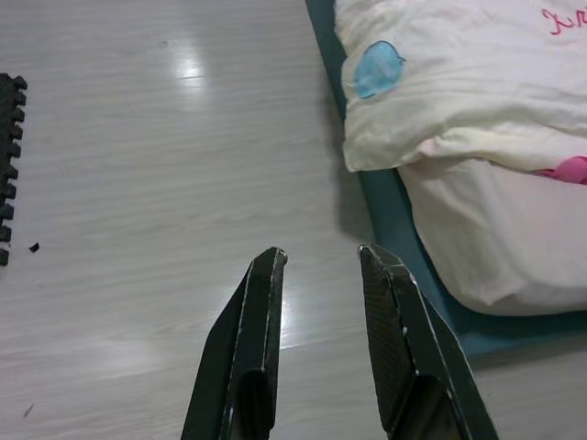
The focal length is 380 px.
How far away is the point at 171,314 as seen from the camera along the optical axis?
744 millimetres

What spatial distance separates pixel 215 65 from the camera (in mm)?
989

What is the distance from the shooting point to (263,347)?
2.80 inches

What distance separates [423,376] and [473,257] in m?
0.423

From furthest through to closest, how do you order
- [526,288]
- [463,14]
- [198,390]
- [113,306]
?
[113,306], [463,14], [526,288], [198,390]

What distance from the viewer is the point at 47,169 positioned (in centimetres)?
83.4

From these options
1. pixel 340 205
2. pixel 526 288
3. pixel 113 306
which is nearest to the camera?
pixel 526 288

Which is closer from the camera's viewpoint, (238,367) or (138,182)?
(238,367)

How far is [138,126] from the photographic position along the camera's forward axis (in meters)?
0.889

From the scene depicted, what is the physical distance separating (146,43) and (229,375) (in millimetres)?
1133

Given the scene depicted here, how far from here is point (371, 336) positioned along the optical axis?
0.090 metres

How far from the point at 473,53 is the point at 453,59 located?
0.077 feet

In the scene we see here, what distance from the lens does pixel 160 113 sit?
90.9 centimetres

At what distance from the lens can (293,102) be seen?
37.65 inches

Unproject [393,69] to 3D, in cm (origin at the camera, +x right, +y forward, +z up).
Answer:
(12.5, 49.0, 19.9)

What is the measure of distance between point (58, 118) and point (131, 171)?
0.768 ft

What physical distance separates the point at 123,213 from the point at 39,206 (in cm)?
17.6

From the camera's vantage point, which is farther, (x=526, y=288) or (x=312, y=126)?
(x=312, y=126)

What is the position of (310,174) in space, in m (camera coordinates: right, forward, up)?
(0.030, 0.874, 0.109)

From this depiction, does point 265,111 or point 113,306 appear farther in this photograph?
point 265,111

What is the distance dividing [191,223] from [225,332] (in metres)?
0.765

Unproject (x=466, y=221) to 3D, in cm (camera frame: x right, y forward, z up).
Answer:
(20.0, 44.9, 0.1)

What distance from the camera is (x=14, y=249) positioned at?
0.771 meters
